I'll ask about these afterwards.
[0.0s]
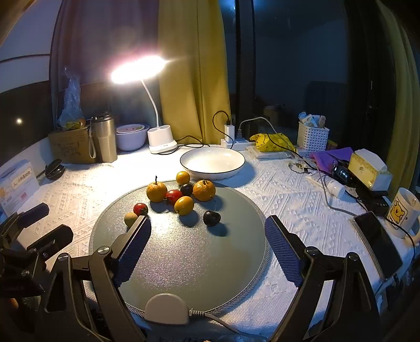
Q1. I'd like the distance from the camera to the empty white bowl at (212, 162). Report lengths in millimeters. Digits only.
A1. 475

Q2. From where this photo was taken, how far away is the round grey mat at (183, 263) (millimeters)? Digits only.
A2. 196

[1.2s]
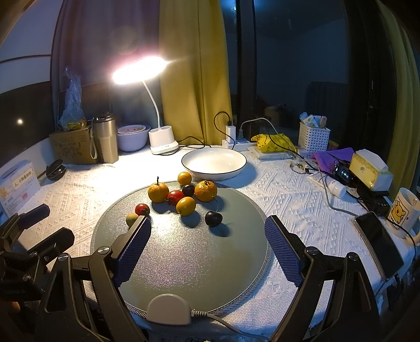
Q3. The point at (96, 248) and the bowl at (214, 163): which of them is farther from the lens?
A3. bowl at (214, 163)

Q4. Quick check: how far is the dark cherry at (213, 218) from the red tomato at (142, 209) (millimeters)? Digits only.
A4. 124

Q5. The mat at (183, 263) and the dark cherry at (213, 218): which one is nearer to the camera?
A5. mat

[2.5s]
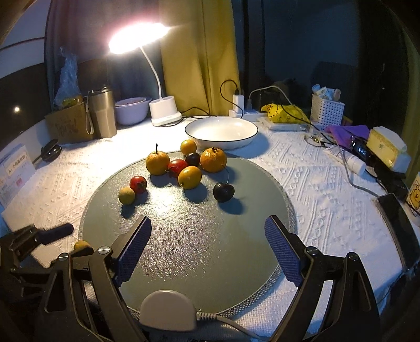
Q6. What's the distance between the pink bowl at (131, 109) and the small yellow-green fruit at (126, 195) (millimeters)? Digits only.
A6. 371

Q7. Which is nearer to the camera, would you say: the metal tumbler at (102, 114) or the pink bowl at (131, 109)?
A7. metal tumbler

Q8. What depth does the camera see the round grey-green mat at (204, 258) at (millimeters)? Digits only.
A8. 152

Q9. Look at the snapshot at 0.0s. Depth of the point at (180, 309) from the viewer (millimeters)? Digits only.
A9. 128

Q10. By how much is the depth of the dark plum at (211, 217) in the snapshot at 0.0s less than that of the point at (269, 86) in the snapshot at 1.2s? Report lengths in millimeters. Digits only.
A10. 313

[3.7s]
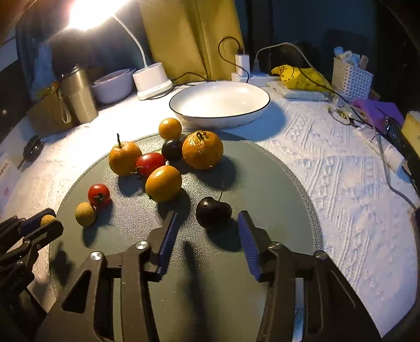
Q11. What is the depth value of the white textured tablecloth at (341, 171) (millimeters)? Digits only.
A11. 155

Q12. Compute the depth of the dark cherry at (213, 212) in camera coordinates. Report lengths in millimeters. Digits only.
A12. 120

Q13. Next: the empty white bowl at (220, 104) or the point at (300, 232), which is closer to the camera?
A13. point at (300, 232)

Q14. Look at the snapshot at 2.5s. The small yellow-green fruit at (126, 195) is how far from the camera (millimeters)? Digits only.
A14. 204

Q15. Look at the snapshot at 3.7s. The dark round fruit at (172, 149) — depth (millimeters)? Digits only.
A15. 178

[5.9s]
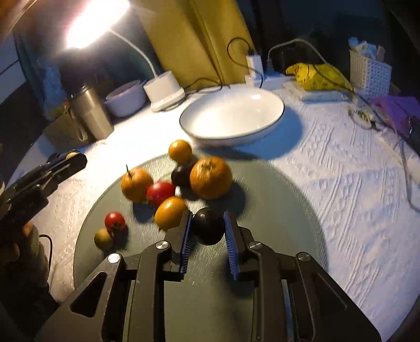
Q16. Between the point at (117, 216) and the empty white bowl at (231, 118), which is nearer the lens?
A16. point at (117, 216)

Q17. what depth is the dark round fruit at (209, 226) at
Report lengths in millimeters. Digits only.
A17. 110

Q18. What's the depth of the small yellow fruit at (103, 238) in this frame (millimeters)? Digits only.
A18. 147

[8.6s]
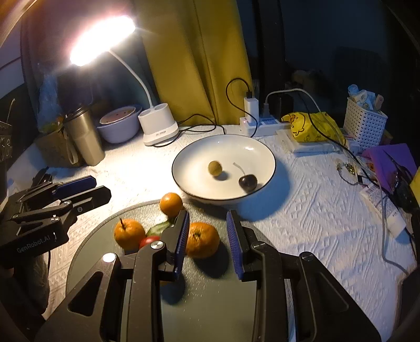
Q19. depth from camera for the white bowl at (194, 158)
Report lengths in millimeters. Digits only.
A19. 318

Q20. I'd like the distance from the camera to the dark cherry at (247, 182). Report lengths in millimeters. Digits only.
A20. 231

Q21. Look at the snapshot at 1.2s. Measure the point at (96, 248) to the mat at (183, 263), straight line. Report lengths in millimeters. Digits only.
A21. 150

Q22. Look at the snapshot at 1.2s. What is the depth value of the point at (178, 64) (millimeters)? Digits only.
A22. 454

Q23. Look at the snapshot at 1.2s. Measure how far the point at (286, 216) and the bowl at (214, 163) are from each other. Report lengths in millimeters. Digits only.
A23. 262

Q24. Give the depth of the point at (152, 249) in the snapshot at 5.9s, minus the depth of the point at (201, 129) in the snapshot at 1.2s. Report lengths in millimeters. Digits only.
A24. -541

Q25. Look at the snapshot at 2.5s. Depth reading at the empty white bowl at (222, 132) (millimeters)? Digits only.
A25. 417

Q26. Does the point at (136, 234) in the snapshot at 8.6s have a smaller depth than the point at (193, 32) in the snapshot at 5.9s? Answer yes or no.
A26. Yes

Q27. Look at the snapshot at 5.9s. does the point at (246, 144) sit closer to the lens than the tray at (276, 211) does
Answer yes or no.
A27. No

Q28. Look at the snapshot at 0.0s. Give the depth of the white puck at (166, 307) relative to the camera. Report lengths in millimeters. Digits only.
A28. 128

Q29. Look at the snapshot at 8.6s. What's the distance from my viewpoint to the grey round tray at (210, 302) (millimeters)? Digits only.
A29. 131

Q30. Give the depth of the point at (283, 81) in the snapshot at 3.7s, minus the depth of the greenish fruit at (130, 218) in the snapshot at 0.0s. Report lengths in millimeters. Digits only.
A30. 61

